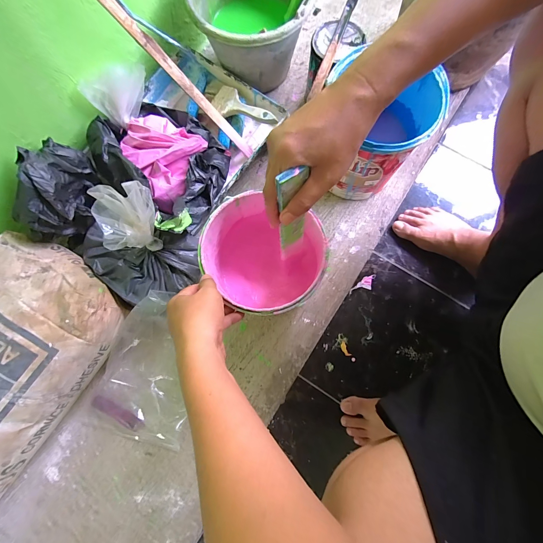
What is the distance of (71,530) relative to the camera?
1.604 ft

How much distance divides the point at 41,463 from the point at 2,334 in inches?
11.53

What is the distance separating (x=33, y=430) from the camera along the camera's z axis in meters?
0.430

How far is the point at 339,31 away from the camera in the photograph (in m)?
0.504

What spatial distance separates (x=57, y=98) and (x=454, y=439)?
2.469ft

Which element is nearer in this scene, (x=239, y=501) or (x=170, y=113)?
(x=239, y=501)

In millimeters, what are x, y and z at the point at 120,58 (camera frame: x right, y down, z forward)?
(-282, -398, 500)

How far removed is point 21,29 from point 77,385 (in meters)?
0.544

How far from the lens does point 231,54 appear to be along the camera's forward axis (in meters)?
0.524

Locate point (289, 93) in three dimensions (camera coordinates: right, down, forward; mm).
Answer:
(42, -425, 637)

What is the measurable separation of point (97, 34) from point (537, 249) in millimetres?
717

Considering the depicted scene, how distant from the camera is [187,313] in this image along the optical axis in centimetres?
27.0

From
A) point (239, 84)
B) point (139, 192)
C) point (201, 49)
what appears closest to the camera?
point (139, 192)

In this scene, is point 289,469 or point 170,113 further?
point 170,113

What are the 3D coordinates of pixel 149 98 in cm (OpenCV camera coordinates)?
(-26.8, -38.0, 58.7)

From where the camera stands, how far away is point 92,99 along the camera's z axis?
491 mm

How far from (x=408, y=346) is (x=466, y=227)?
0.260 metres

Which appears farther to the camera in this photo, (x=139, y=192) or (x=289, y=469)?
(x=139, y=192)

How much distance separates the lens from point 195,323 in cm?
26.3

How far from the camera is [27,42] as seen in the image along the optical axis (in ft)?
1.278

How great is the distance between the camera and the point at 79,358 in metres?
0.436

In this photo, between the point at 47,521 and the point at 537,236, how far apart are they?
88.5 cm

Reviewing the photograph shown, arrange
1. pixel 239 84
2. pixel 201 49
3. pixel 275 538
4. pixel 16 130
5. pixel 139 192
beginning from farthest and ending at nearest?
pixel 201 49 → pixel 239 84 → pixel 16 130 → pixel 139 192 → pixel 275 538
